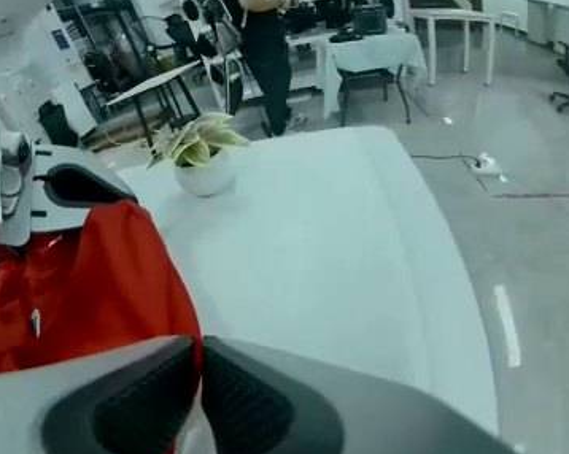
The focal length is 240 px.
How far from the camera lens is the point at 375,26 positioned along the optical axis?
1501mm

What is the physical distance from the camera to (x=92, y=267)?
0.433 ft

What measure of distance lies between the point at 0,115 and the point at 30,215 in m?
4.426

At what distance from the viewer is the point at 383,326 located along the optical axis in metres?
0.142

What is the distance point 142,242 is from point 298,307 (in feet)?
0.385

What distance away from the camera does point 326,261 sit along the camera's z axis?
0.585ft

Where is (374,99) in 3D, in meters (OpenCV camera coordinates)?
(0.937, -1.210, 2.282)

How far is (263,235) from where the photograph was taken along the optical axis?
0.658ft

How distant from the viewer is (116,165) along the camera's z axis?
234.2 centimetres

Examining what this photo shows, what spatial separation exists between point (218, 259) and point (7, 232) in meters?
0.170

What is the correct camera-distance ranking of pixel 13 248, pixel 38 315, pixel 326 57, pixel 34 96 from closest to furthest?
1. pixel 13 248
2. pixel 38 315
3. pixel 326 57
4. pixel 34 96

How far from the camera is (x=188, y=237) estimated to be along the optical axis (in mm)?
209

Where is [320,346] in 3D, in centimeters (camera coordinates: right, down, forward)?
(2.3, 6.8, 13.8)

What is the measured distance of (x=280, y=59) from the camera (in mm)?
1419

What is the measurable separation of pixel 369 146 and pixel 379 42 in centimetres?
176.6

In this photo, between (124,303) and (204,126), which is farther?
(204,126)

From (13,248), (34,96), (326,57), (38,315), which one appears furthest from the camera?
(34,96)

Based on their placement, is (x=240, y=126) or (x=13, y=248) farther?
(x=240, y=126)

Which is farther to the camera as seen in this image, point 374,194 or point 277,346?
point 374,194

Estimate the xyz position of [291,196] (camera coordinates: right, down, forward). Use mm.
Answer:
(7, -29, 230)

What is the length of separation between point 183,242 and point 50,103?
161.29 inches

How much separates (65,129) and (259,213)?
3.963 meters

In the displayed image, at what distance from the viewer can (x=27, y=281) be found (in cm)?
16.3
